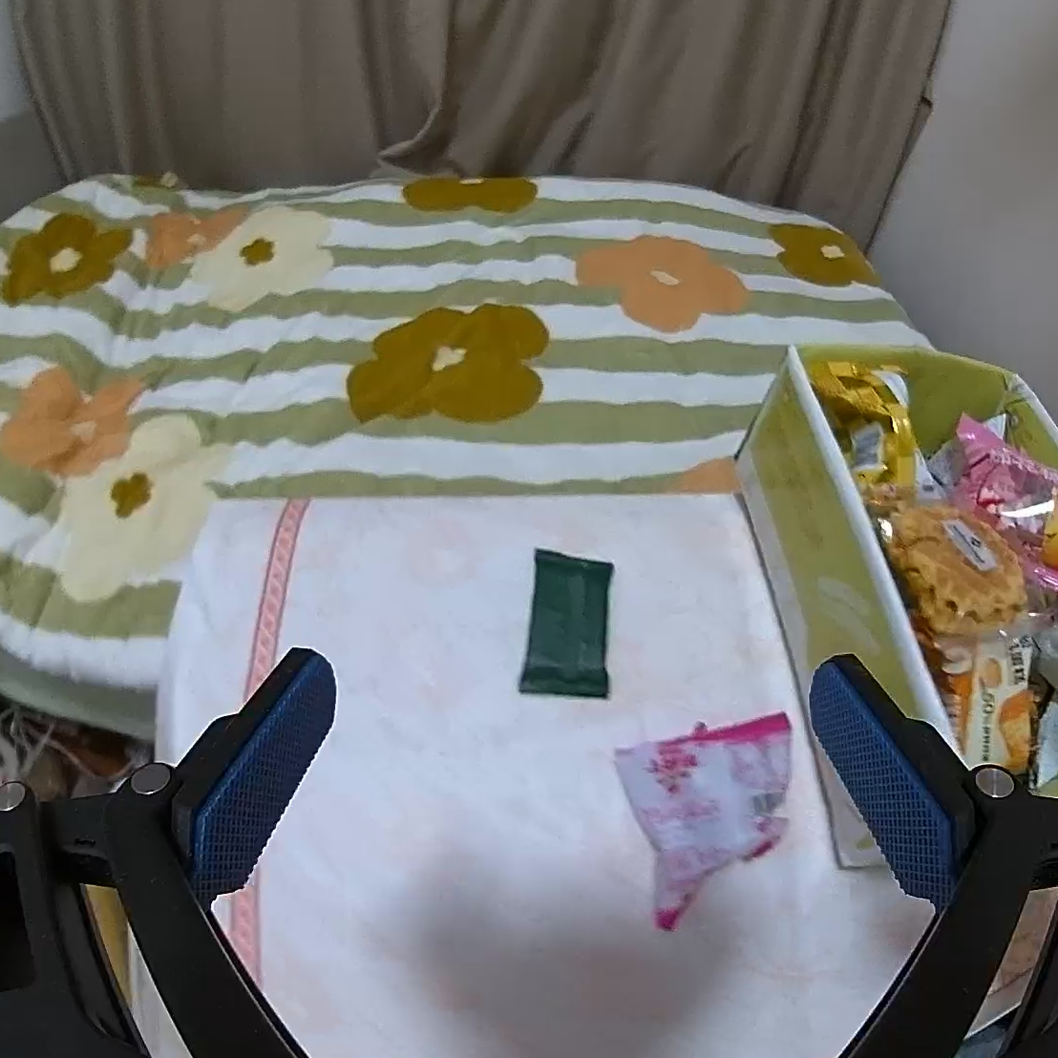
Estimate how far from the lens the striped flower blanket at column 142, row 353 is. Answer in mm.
approx. 739 mm
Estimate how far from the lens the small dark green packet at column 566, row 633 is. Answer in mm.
approx. 355 mm
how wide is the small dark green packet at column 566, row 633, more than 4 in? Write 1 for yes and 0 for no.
0
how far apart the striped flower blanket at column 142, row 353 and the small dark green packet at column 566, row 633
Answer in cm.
approx. 85.1 cm
